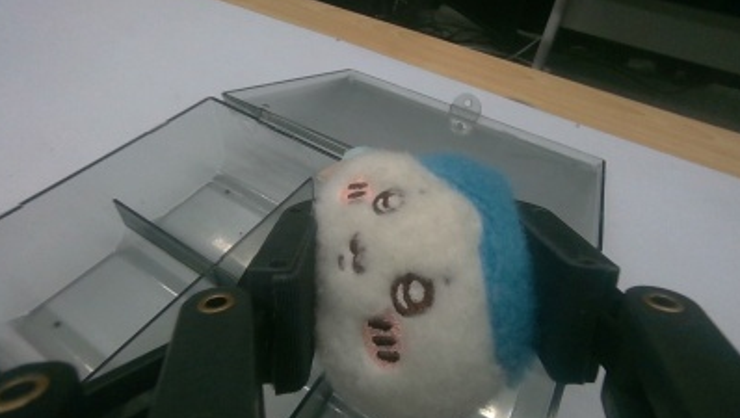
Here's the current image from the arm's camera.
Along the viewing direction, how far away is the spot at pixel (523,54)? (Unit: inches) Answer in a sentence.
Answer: The camera sees the spot at pixel (523,54) at a depth of 65.9 in.
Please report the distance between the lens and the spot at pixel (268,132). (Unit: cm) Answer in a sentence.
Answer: The depth of the spot at pixel (268,132) is 18.4 cm.
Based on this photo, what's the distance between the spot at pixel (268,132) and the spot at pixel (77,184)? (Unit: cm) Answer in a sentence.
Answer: Measured in 3D, the distance from the spot at pixel (268,132) to the spot at pixel (77,184) is 7.7 cm.
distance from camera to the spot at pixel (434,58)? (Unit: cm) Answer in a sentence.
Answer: The depth of the spot at pixel (434,58) is 34.8 cm.
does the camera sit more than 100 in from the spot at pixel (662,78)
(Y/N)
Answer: N
